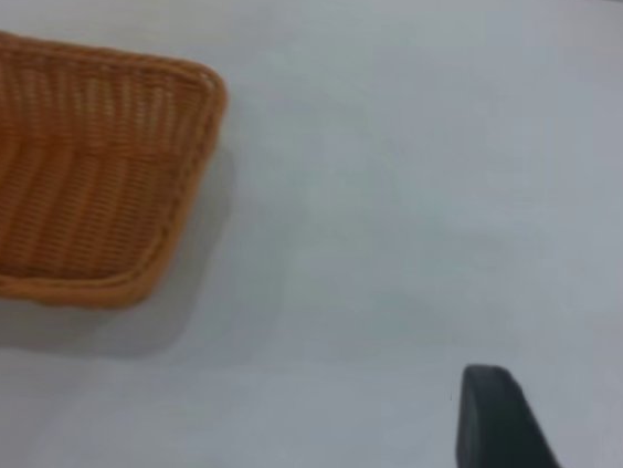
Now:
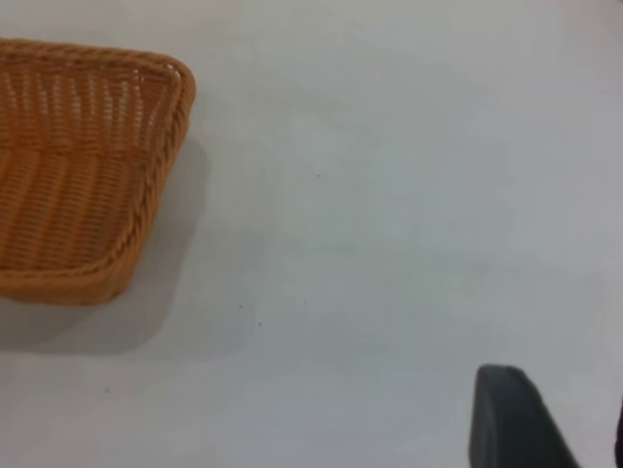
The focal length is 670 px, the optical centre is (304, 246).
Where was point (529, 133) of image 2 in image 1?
[562, 152]
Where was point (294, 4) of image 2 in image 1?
[330, 8]
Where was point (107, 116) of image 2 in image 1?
[140, 120]
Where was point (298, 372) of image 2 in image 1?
[316, 387]
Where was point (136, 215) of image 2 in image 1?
[164, 228]
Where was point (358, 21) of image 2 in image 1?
[394, 28]
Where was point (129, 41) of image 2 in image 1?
[164, 40]
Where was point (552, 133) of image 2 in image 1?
[586, 153]
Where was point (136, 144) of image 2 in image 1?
[167, 149]
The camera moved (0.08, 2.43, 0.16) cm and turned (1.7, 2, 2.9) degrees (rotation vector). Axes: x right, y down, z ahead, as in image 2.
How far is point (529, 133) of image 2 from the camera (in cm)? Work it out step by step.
Same point in image 1: (562, 152)
Lens distortion: small
Corrected for the turn = (562, 152) rotated by (-1.7, -2, -2.9) degrees = (530, 161)
Shift in y = 161 - 133 = 28 px
Pixels from centre = 161 - 246 = -85 px
Depth = (focal length × move down - pixels from centre × move ahead) / shift = (670 × 2.43 - (-85) × 0.16) / 28 = (1628.1 - (-13.6)) / 28 = 1641.7 / 28 = 58.6 cm
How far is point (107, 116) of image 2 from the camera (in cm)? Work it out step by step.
Same point in image 1: (140, 120)
Lens distortion: small
Corrected for the turn = (140, 120) rotated by (-1.7, -2, -2.9) degrees = (110, 148)
Shift in y = 148 - 116 = 32 px
Pixels from centre = 148 - 246 = -98 px
Depth = (focal length × move down - pixels from centre × move ahead) / shift = (670 × 2.43 - (-98) × 0.16) / 32 = (1628.1 - (-15.68)) / 32 = 1643.78 / 32 = 51.4 cm
